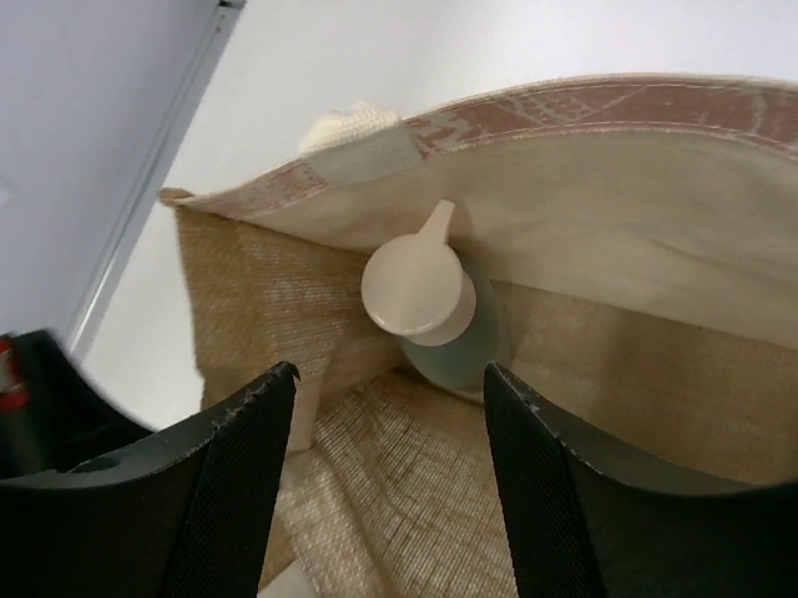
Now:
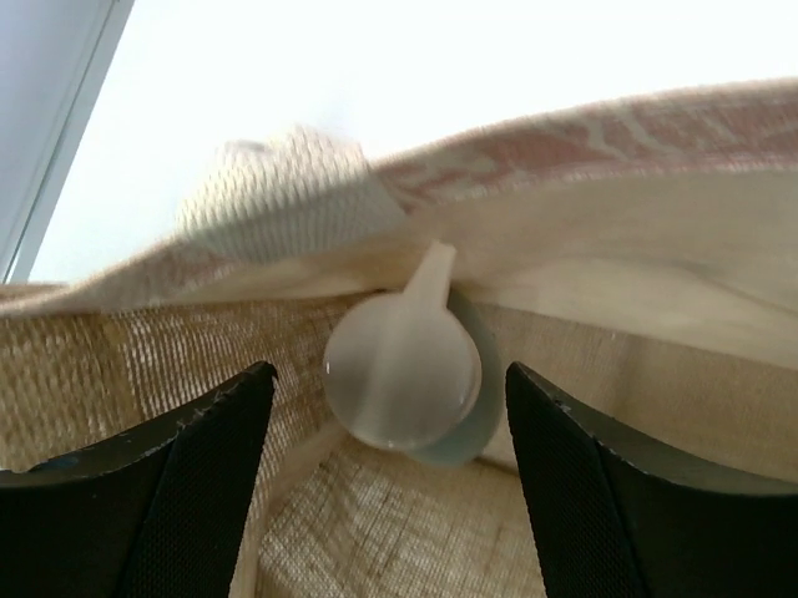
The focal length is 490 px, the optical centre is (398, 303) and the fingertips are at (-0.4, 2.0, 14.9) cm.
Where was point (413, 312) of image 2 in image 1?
[424, 244]
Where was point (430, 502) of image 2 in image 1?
[442, 435]
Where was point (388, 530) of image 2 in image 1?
[406, 452]
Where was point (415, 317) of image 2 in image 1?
[425, 246]
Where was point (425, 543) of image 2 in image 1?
[436, 464]
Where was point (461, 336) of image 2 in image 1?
[454, 263]
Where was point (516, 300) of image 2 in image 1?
[523, 277]
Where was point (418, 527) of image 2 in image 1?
[431, 452]
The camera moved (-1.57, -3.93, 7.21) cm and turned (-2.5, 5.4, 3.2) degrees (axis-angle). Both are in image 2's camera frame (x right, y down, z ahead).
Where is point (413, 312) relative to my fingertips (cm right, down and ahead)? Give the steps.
Match in image 1: (424, 244)
Lens distortion: small
Without the rotation = (424, 244) rotated by (2.5, -5.4, -3.2) degrees = (374, 222)
Disparity in y = 222 - 312 = -90 px
Pixels from centre = 222 - 303 = -81 px
Depth = (focal length * move down - pixels from centre * move ahead) / disparity = (490 * (-3.93) - (-81) * 7.21) / (-90) = (-1925.7 - (-584.01)) / (-90) = -1341.69 / (-90) = 14.9 cm
Right of the camera = (x - centre x) * depth / focal length = (413 - 398) * 14.9 / 490 = 0.5 cm
Down from the camera = (y - centre y) * depth / focal length = (312 - 303) * 14.9 / 490 = 0.3 cm
Offset = (right, down, depth) - fingertips = (0.5, 0.3, 14.9) - (-0.4, 2.0, 14.9) = (0.9, -1.7, 0.0) cm
Between the fingers? maybe
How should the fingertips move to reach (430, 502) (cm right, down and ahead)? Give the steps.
Match in image 1: (442, 435)
Lens distortion: small
Without the rotation = (442, 435) rotated by (2.5, -5.4, -3.2) degrees = (402, 410)
Disparity in y = 410 - 502 = -92 px
Pixels from centre = 410 - 303 = 107 px
Depth = (focal length * move down - pixels from centre * move ahead) / disparity = (490 * (-3.93) - 107 * 7.21) / (-92) = (-1925.7 - 771.47) / (-92) = -2697.17 / (-92) = 29.3 cm
Right of the camera = (x - centre x) * depth / focal length = (430 - 398) * 29.3 / 490 = 1.9 cm
Down from the camera = (y - centre y) * depth / focal length = (502 - 303) * 29.3 / 490 = 11.9 cm
Offset = (right, down, depth) - fingertips = (1.9, 11.9, 29.3) - (-0.4, 2.0, 14.9) = (2.3, 9.9, 14.4) cm
Between the fingers? no
